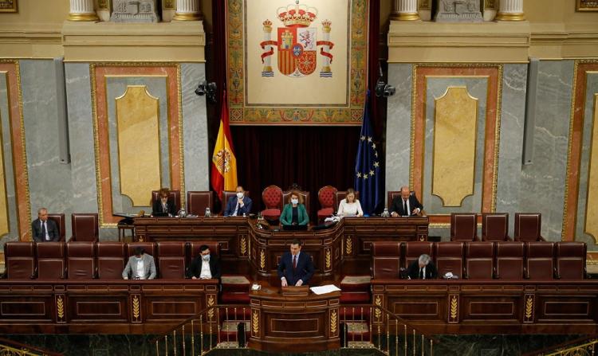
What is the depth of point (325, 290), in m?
8.99
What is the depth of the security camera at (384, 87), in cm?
1185.9
